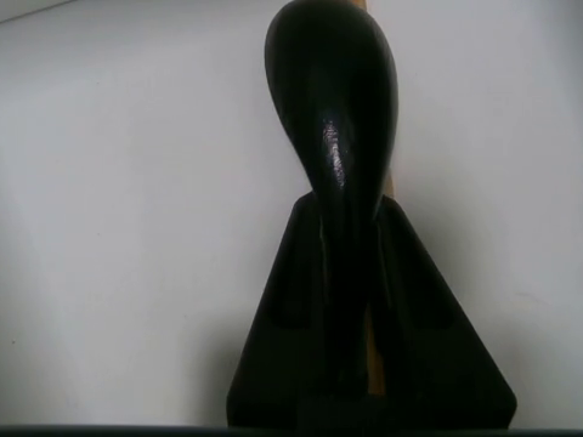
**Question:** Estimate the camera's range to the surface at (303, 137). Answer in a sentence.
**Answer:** The distance from the camera to the surface at (303, 137) is 10.6 centimetres.

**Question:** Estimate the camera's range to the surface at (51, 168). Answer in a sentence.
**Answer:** The distance from the camera to the surface at (51, 168) is 13.1 centimetres.

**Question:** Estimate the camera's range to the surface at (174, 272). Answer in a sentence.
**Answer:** The distance from the camera to the surface at (174, 272) is 12.8 centimetres.

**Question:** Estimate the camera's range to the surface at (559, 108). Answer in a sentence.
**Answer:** The distance from the camera to the surface at (559, 108) is 13.2 centimetres.

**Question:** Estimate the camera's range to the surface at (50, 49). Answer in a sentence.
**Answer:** The distance from the camera to the surface at (50, 49) is 13.2 centimetres.

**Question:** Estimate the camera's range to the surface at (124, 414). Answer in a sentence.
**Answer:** The distance from the camera to the surface at (124, 414) is 12.6 centimetres.

